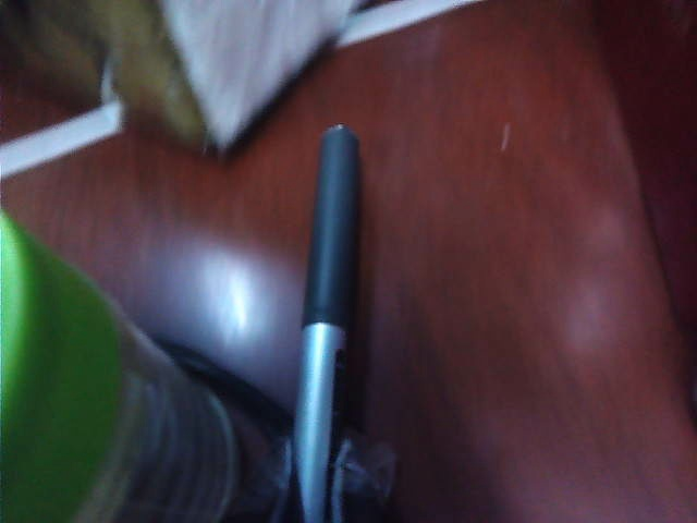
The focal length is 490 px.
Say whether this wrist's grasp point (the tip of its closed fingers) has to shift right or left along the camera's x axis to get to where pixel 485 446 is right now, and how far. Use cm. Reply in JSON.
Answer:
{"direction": "right", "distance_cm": 3.7}

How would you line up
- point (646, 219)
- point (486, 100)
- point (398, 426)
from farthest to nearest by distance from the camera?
point (486, 100) > point (646, 219) > point (398, 426)

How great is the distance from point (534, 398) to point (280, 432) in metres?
0.057

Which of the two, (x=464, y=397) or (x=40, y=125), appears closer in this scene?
(x=464, y=397)

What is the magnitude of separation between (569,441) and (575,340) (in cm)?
2.4

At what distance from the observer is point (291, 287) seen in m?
0.129

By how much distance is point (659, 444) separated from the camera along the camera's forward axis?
0.106 metres

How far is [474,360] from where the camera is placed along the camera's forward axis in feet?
0.386

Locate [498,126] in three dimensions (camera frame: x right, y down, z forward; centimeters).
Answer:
(4.3, -4.2, 15.2)

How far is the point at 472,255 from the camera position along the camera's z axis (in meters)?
0.131

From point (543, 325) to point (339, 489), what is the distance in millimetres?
66

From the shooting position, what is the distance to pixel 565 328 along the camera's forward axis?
0.394ft

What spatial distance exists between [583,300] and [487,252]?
0.085ft

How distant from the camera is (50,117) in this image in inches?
6.42

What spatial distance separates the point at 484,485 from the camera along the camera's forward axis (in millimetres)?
105

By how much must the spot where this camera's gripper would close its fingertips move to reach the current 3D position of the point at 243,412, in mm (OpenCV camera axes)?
(-16, -5, 15)

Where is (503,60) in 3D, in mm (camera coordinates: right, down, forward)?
(49, -67, 165)

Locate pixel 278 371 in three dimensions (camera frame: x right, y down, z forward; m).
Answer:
(-0.019, 0.026, 0.117)

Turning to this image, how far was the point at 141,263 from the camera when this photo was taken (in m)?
0.134

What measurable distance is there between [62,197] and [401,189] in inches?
3.91

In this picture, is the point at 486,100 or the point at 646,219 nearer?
the point at 646,219

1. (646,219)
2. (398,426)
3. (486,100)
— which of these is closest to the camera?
(398,426)

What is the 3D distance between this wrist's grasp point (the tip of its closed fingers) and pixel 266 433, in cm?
1.7

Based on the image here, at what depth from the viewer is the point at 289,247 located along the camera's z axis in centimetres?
13.5

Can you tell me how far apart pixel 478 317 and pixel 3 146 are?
0.510 feet

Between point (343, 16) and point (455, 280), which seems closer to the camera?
point (455, 280)
